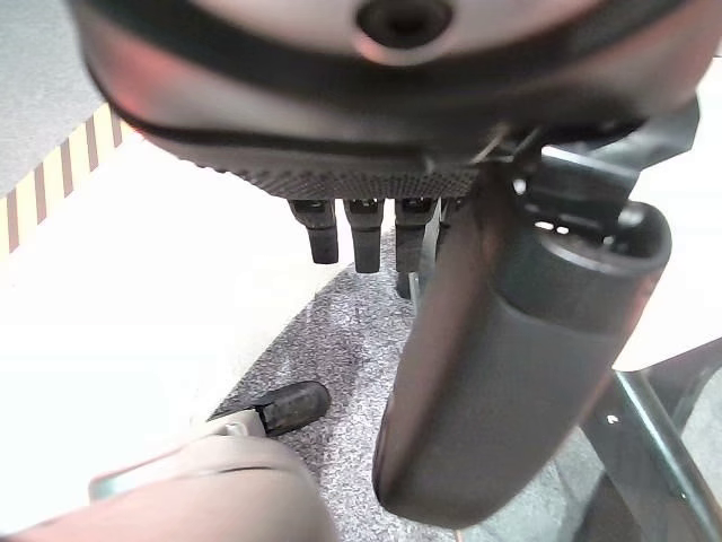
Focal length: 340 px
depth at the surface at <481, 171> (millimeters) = 65
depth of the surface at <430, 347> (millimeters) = 78
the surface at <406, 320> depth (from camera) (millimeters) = 624
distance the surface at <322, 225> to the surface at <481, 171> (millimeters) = 87
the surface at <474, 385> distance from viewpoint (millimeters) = 69
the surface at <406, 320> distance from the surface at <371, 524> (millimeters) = 332
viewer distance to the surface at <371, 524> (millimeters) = 545
